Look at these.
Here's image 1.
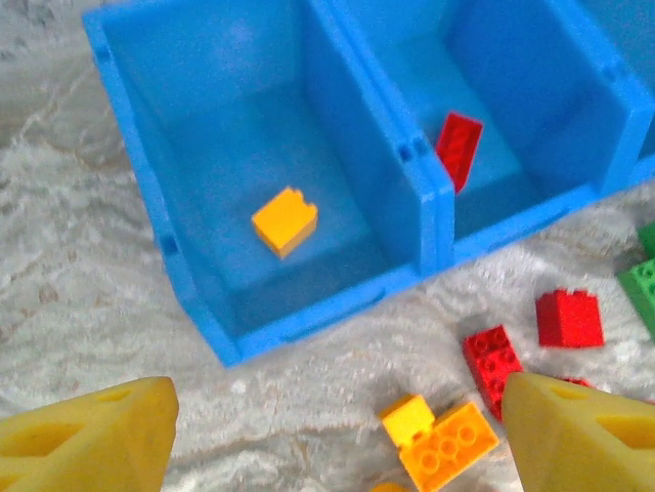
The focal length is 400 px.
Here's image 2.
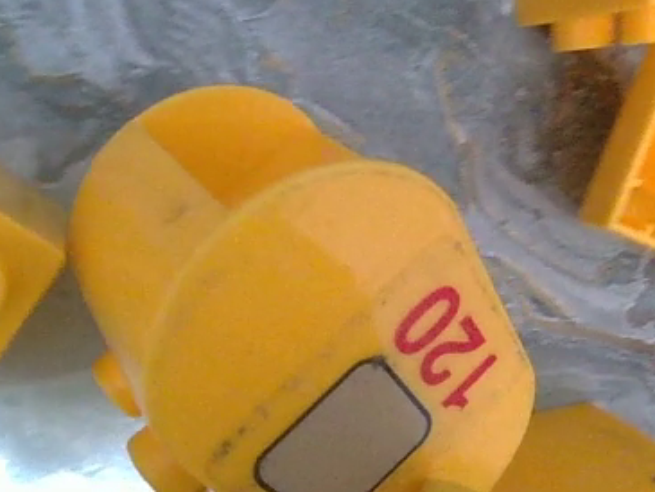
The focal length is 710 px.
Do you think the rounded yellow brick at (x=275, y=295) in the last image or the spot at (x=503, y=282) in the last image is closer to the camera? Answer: the rounded yellow brick at (x=275, y=295) in the last image
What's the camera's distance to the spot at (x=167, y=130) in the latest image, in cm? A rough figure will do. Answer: 9 centimetres
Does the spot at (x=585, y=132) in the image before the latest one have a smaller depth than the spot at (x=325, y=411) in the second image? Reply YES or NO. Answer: NO
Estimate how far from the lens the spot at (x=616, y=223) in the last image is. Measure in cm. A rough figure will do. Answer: 11 centimetres
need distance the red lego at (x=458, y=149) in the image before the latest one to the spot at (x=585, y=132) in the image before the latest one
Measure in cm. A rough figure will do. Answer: 9 centimetres
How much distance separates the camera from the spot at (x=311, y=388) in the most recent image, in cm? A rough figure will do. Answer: 7 centimetres
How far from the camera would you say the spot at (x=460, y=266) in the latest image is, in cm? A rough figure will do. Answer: 8 centimetres
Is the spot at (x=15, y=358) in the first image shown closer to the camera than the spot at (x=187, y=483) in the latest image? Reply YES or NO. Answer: NO
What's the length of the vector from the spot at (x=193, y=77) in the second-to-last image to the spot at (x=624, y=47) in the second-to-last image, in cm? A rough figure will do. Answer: 40 centimetres
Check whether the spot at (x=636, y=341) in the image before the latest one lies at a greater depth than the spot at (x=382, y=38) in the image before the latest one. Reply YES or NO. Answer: NO
